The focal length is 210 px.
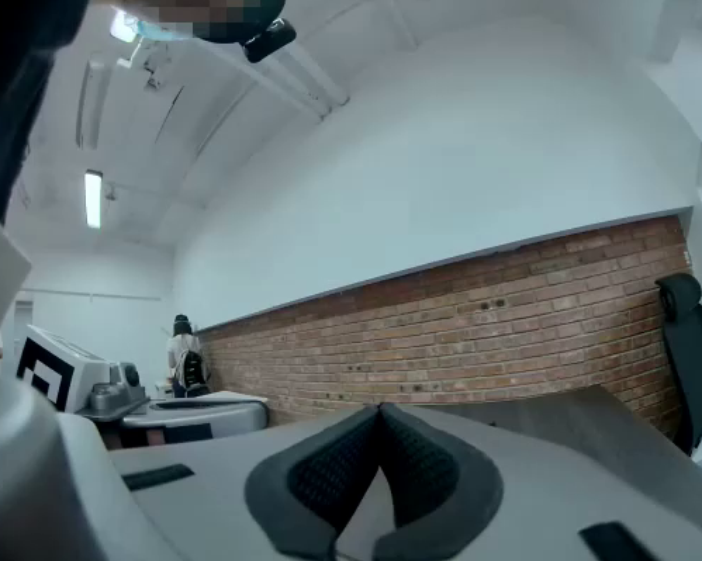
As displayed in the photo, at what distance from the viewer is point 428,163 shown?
0.852 m

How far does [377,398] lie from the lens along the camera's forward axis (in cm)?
99.1

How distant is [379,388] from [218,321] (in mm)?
1614

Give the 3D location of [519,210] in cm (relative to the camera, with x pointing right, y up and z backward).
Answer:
(60.9, 27.6, -62.1)

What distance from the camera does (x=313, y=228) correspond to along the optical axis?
1.216 metres

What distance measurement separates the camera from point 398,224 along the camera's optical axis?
909 mm

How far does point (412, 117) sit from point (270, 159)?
1202 millimetres

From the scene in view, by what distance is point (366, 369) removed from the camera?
1.053 meters

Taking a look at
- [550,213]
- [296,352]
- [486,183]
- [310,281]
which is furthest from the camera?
[296,352]

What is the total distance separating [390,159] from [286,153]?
0.939 metres

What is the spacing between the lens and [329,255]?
111.8 cm

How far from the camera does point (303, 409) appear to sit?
1282 mm

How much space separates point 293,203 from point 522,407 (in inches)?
63.42

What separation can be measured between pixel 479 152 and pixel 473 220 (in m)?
0.312

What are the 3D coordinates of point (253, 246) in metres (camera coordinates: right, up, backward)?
(-0.731, 0.257, -1.568)

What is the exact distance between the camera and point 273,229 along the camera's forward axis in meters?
1.440

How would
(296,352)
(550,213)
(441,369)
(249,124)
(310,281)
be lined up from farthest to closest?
(249,124) > (296,352) > (310,281) > (441,369) > (550,213)

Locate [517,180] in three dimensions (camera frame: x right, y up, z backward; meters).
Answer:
(0.616, 0.401, -0.630)

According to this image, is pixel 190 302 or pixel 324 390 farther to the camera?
pixel 190 302

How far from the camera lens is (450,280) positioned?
868 millimetres

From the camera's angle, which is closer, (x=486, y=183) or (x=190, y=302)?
(x=486, y=183)

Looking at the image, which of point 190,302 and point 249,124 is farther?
point 190,302

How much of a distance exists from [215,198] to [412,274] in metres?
2.435
